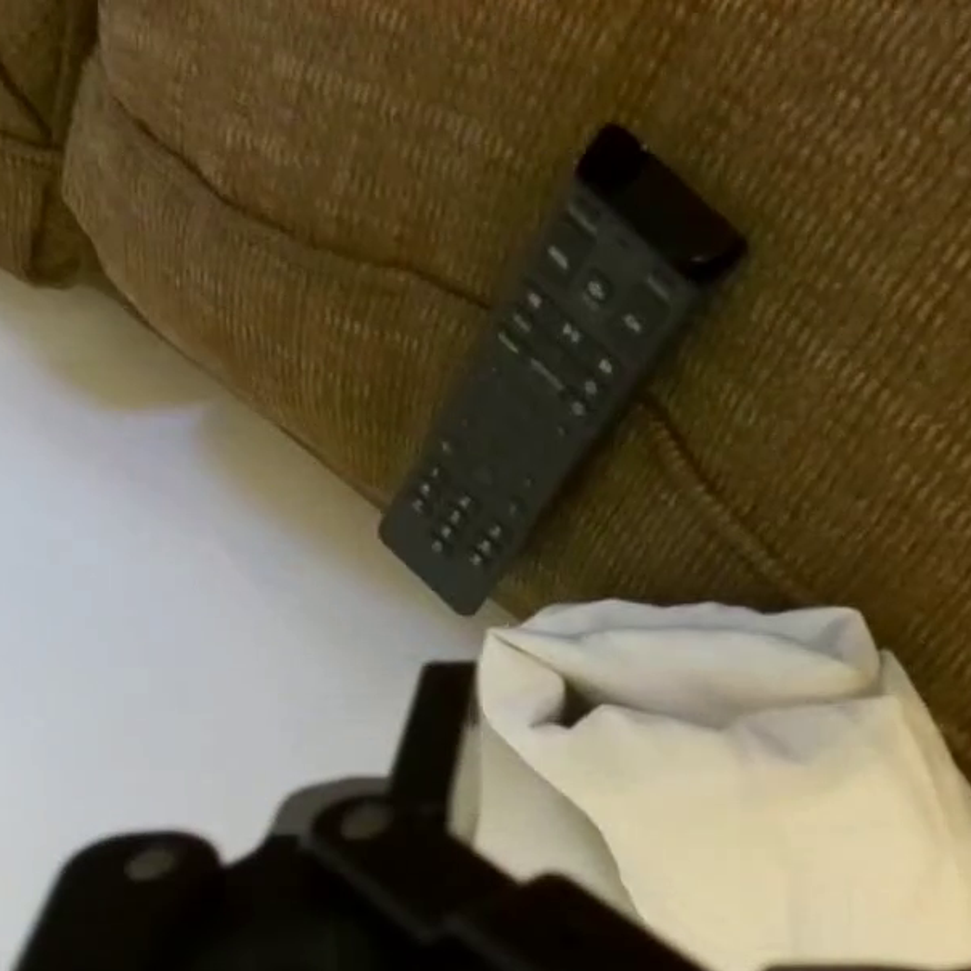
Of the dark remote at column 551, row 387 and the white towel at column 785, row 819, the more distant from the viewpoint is the dark remote.
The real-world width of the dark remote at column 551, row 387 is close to 1.7 inches.
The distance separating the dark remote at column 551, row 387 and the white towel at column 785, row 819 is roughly 5.2 inches.
